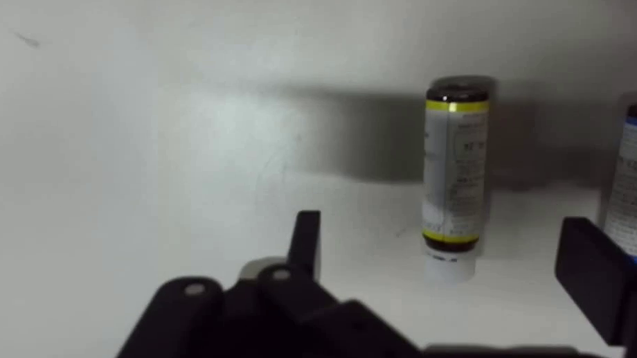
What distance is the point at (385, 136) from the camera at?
Depth: 21.3 centimeters.
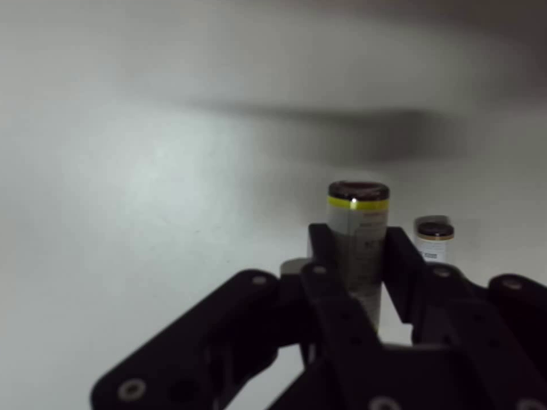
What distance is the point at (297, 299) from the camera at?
Depth: 12.1 centimeters.
